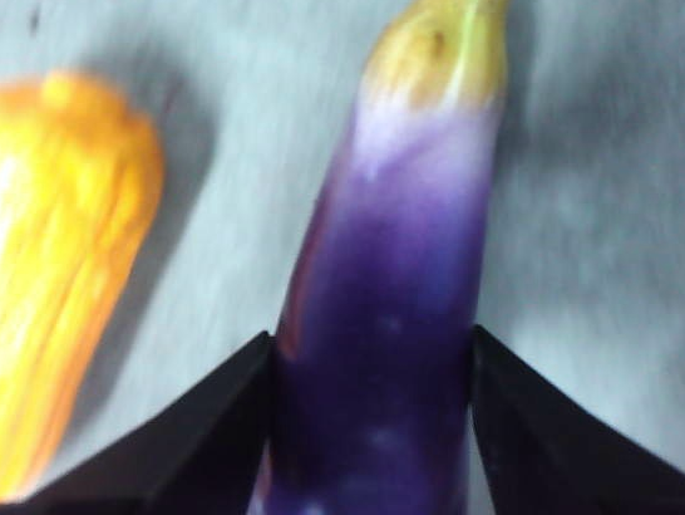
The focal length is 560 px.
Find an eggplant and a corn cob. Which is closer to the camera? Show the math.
Eggplant: at (397, 289), depth: about 9.6 cm
Corn cob: at (44, 263), depth: about 12.3 cm
Comparison: 9.6 < 12.3
Closer to the camera: eggplant
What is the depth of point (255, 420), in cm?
10.2
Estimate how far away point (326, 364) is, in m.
0.10
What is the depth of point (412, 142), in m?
0.10
